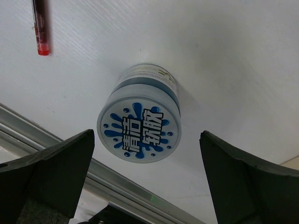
Q1. How far away from the viewer does the spot at pixel (226, 73) sit? Use inches. Tell me briefly.
A1. I'd say 7.1 inches.

Q2. Roughly how much farther back than the round blue-and-white roll near (139, 126) is the red pen near (41, 25)? Use inches. Tell me briefly.
A2. About 1.1 inches further away.

Q3. Is the camera closer to the spot at pixel (34, 95) than to the spot at pixel (218, 57)? Reply YES or NO.
A3. NO

Q4. Which of the spot at pixel (219, 215) or the spot at pixel (154, 58) is the shorter distance from the camera? Tell me briefly.
A4. Looks like the spot at pixel (219, 215).

Q5. Is the spot at pixel (129, 128) less than 10 inches away from where the picture was taken? Reply YES or NO.
A5. YES

Q6. How far from the camera would you say the spot at pixel (99, 85) is? Use inches. Tell me briefly.
A6. Maybe 7.7 inches.

Q7. Checking: how far is the red pen near (41, 25) from the round blue-and-white roll near (139, 126)? Use inches. Tell me briefly.
A7. Approximately 5.0 inches.

Q8. I'm wondering how far the spot at pixel (34, 95) is from the spot at pixel (226, 73). Use inches. Tell me briefly.
A8. Looks like 8.3 inches.

